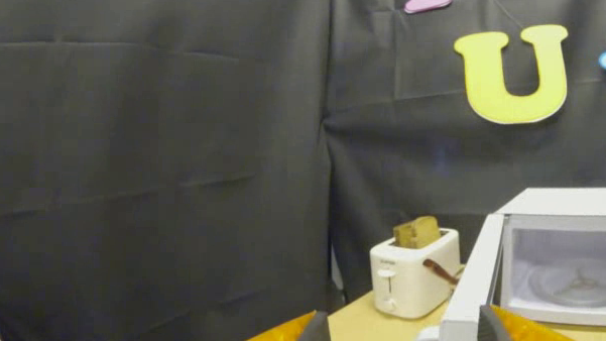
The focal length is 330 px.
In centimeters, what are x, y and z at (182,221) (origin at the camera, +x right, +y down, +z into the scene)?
(-33.0, 14.7, 80.9)

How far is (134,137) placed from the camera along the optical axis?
2.458 feet

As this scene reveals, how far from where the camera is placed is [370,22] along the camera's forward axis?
3.611 ft

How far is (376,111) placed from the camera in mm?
1026

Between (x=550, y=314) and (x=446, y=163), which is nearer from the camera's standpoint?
(x=550, y=314)

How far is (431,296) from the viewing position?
0.60m

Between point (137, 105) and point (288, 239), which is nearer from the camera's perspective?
point (137, 105)

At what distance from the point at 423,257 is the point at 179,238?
608 mm

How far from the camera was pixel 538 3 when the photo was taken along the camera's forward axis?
0.66 meters

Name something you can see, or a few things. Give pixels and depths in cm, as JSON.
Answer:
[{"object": "white toaster", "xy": [412, 271], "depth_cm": 57.6}]

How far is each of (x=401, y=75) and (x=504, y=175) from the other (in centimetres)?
50.3

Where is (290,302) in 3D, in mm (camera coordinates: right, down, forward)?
(-63, 476, 969)

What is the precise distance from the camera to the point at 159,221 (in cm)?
77.4

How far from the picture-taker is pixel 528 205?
18.64 inches

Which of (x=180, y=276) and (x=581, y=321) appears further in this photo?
(x=180, y=276)

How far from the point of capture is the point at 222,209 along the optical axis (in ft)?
2.90

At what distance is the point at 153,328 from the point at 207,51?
874 mm

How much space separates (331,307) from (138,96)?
0.99 meters
